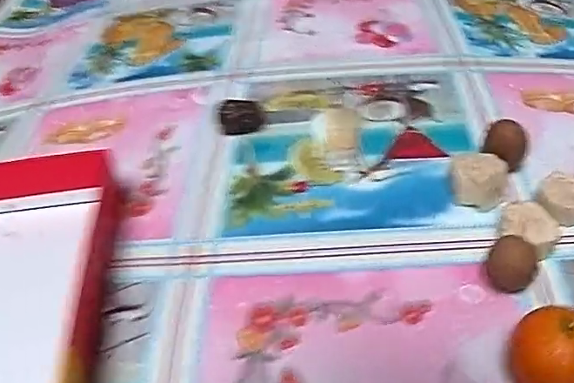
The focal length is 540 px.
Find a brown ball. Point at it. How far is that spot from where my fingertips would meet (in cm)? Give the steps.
Where the fingertips would meet: pixel (352, 381), depth ≈ 13.1 cm
Brown ball: pixel (511, 267), depth ≈ 19.4 cm
Forward = object depth - fingertip depth = 19.4 - 13.1 = 6.3 cm
Right of the fingertips ≈ 5.9 cm
Down from the fingertips ≈ -2.5 cm
Straight-line distance = sqrt(forward^2 + right^2 + down^2) = sqrt(6.3^2 + 5.9^2 + (-2.5)^2) = 9.0 cm
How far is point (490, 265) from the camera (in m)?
0.199
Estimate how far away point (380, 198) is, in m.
0.243
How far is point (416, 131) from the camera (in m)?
0.276
